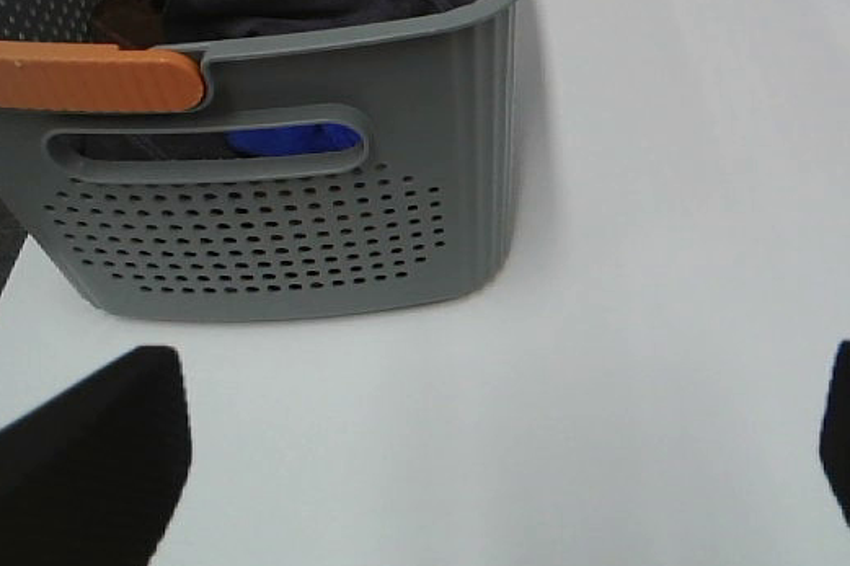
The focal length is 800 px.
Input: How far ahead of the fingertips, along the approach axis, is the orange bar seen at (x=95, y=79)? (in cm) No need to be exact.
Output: Estimated 17 centimeters.
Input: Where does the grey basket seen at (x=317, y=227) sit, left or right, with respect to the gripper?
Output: The answer is left.
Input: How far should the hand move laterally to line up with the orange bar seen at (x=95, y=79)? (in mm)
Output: 136 millimeters left, approximately.
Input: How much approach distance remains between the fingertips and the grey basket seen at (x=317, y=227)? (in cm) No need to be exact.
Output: Something like 23 centimeters.
